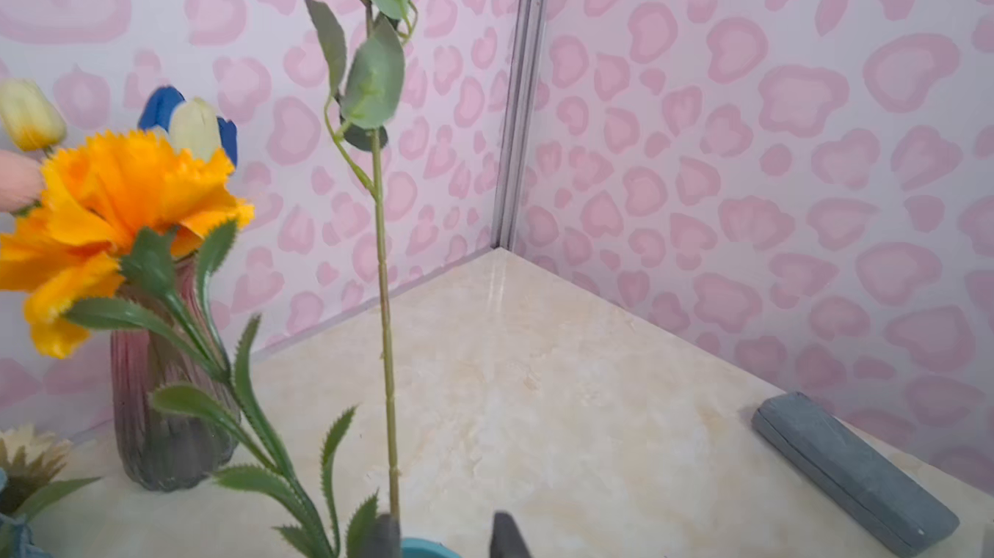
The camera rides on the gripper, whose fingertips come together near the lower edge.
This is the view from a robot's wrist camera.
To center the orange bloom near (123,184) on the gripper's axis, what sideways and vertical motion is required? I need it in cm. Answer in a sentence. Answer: The alignment correction needed for the orange bloom near (123,184) in the gripper's own frame is 9 centimetres to the left and 4 centimetres up.
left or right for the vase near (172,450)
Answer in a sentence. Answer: For alignment with the vase near (172,450), the direction of travel is left.
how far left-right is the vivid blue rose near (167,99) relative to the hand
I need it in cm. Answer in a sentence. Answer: The lateral move that lines the hand up with the vivid blue rose near (167,99) is 20 centimetres to the left.
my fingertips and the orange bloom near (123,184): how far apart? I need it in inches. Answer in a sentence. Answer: The orange bloom near (123,184) lies roughly 5 inches from the fingertips.
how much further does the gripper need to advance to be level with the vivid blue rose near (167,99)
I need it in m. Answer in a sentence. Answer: The approach depth from the fingertips to the vivid blue rose near (167,99) is about 0.32 metres.
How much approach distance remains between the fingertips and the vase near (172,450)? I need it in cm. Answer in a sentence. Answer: Only counting the approach direction, the vase near (172,450) is forward of the fingertip plane by 26 centimetres.
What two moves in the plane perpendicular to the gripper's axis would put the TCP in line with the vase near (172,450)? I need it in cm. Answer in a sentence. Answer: To center the vase near (172,450) on the tool axis, the gripper moves 23 centimetres to the left and 25 centimetres down.
